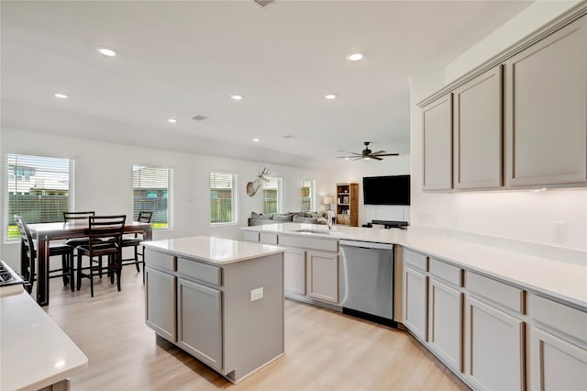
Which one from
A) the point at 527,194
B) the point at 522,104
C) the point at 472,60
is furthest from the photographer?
the point at 472,60

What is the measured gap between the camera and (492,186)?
207cm

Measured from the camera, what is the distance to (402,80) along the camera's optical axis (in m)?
3.28

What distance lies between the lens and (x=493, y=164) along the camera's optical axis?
6.72 ft

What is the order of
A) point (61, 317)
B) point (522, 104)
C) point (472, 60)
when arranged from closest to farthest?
point (522, 104) → point (472, 60) → point (61, 317)

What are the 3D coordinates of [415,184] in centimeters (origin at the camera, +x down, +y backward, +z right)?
(-12, -325, 138)

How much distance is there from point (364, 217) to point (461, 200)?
7496 millimetres

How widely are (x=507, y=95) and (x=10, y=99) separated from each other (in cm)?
563

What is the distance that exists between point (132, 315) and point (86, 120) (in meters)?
3.36

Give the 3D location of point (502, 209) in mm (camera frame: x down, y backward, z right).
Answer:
(119, -2375, 1740)

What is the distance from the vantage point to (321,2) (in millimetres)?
1956

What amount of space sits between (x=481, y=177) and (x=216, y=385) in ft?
8.10

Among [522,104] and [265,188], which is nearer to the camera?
[522,104]

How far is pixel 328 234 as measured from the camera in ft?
11.6

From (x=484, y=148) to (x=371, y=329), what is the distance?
77.3 inches

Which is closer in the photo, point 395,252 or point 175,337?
point 175,337

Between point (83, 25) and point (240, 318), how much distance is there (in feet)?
8.31

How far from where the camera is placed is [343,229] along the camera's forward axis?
12.5 ft

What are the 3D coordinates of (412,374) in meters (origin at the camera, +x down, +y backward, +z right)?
(1.34, -2.15, 0.90)

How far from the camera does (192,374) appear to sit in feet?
7.00

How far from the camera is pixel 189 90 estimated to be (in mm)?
3521

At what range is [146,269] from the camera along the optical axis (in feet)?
8.64
